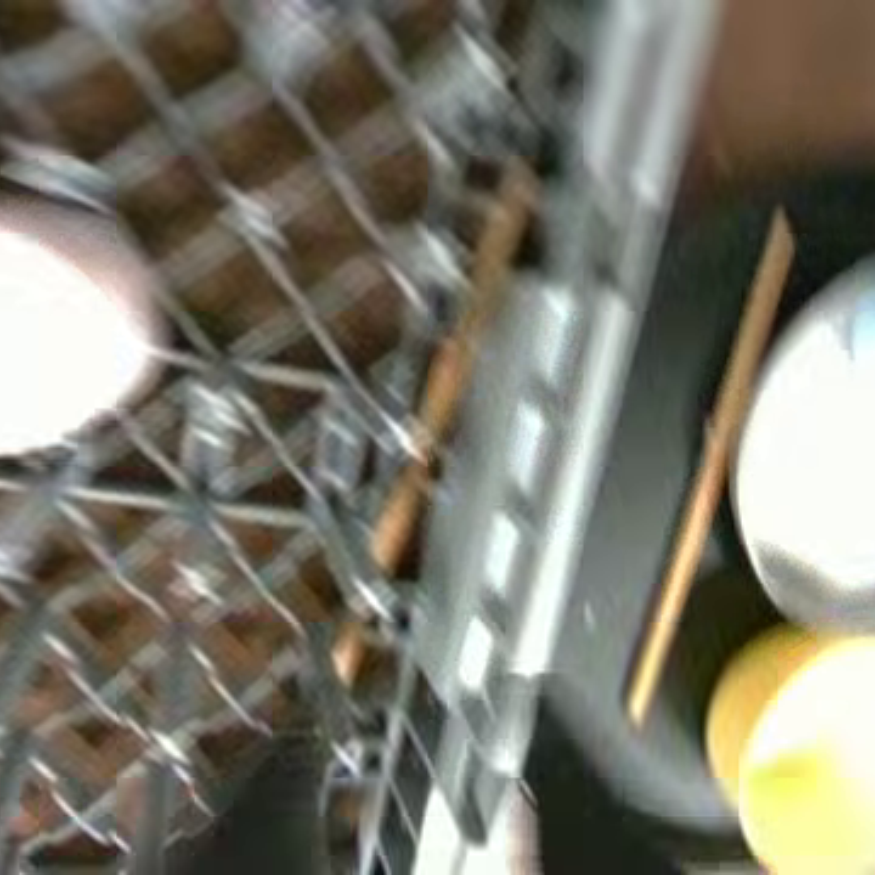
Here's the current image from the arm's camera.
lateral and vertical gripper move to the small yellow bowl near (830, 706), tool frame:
210 mm to the right; 235 mm down
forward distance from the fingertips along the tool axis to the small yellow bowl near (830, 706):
238 mm
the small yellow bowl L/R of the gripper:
Right
